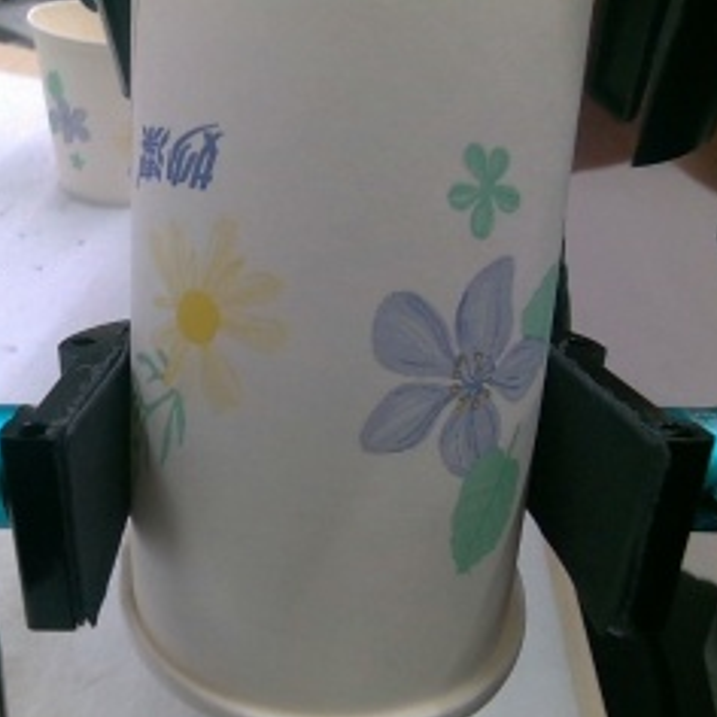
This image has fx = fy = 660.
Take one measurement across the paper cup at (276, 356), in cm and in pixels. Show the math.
True span ≈ 5.0 cm
Opposite edges: (133, 354), (540, 362)
Apparent span = √((540 − 133)² + (362 − 354)²) = 407 px
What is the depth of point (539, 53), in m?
0.07
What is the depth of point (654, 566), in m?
0.07
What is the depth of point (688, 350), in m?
1.20
